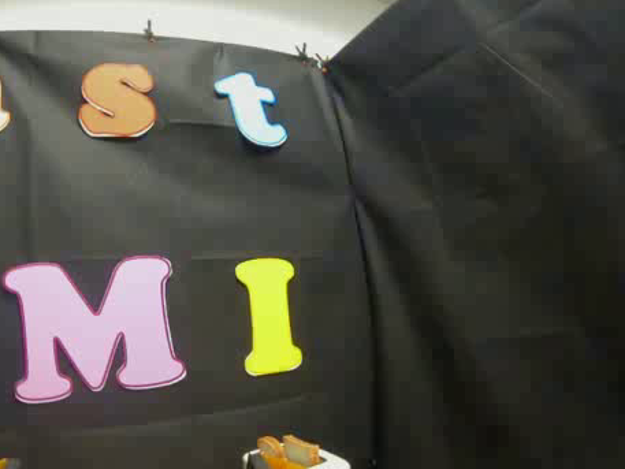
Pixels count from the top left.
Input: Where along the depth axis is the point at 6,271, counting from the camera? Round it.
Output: 69 centimeters
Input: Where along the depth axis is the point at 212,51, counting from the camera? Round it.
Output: 129 centimeters
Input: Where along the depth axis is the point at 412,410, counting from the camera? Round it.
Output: 109 centimeters
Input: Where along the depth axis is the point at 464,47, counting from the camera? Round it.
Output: 114 centimeters
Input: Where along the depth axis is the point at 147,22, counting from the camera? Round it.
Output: 129 centimeters
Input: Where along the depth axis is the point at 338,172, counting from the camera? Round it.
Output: 137 centimeters
